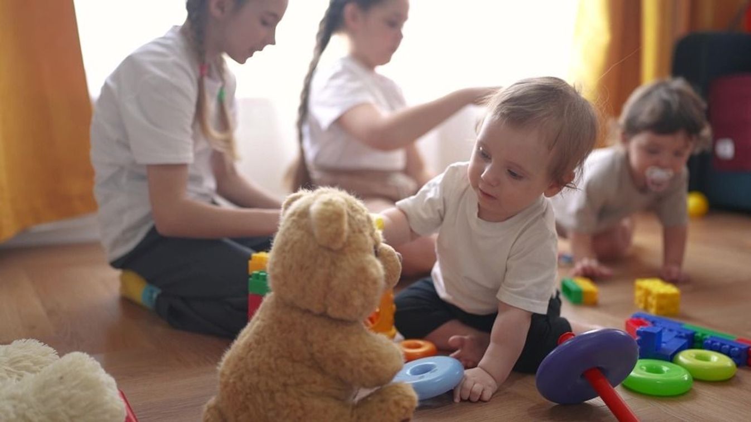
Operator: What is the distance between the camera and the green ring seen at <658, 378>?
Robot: ~1.38 m
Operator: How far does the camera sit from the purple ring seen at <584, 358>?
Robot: ~1.27 m
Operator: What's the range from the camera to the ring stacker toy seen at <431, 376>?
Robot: ~1.34 m
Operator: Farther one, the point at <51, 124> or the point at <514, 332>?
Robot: the point at <51, 124>
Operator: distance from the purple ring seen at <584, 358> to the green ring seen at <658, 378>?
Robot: ~0.16 m
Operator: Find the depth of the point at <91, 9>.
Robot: ~1.99 m
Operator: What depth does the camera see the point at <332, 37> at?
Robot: ~2.04 m
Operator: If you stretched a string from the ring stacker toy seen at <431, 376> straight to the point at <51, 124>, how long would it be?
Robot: ~1.03 m
